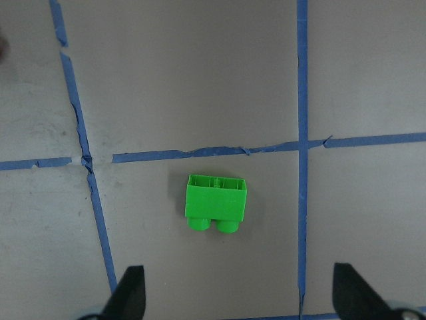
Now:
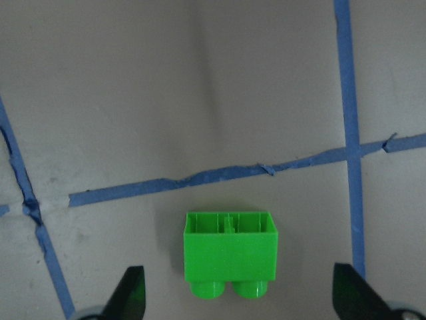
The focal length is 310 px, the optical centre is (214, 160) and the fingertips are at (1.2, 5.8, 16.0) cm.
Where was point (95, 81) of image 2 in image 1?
[138, 82]
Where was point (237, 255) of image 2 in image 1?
[219, 202]
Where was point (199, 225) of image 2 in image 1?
[197, 182]
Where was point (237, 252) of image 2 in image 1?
[220, 200]
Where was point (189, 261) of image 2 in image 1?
[188, 202]
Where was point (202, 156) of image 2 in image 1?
[203, 138]
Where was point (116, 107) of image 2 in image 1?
[150, 100]
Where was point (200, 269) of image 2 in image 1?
[195, 209]
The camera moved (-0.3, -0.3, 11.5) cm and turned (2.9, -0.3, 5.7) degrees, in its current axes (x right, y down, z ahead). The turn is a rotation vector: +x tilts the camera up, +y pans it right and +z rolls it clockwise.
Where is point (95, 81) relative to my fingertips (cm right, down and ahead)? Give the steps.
In image 1: (138, 82)
Lens distortion: small
With the camera's turn undone = (138, 82) rotated by (-2.9, 0.3, -5.7) degrees = (134, 106)
Shift in x = 134 - 95 = 39 px
Pixels from centre = 134 - 214 = -80 px
Depth = (focal length * move right - pixels from centre * move ahead) / shift = (310 * (-0.3) - (-80) * 11.5) / 39 = (-93 - (-920)) / 39 = 827 / 39 = 21.2 cm
Right of the camera = (x - centre x) * depth / focal length = (95 - 214) * 21.2 / 310 = -8.1 cm
Down from the camera = (y - centre y) * depth / focal length = (81 - 160) * 21.2 / 310 = -5.4 cm
From the fingertips = (right, down, depth) - fingertips = (-8.1, -5.4, 21.2) - (1.2, 5.8, 16.0) = (-9.3, -11.2, 5.2) cm
If I closed now, would that point be between the fingertips? no
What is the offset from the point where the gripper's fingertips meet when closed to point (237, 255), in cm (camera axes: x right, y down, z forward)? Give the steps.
In image 1: (219, 202)
Lens distortion: small
With the camera's turn undone = (219, 202) rotated by (-2.9, 0.3, -5.7) degrees = (226, 217)
Shift in y = 217 - 255 = -38 px
Pixels from centre = 217 - 160 = 57 px
Depth = (focal length * move down - pixels from centre * move ahead) / shift = (310 * (-0.3) - 57 * 11.5) / (-38) = (-93 - 655.5) / (-38) = -748.5 / (-38) = 19.7 cm
Right of the camera = (x - centre x) * depth / focal length = (237 - 214) * 19.7 / 310 = 1.5 cm
Down from the camera = (y - centre y) * depth / focal length = (255 - 160) * 19.7 / 310 = 6.0 cm
From the fingertips = (right, down, depth) - fingertips = (1.5, 6.0, 19.7) - (1.2, 5.8, 16.0) = (0.3, 0.2, 3.7) cm
If I closed now, would that point be between the fingertips? no
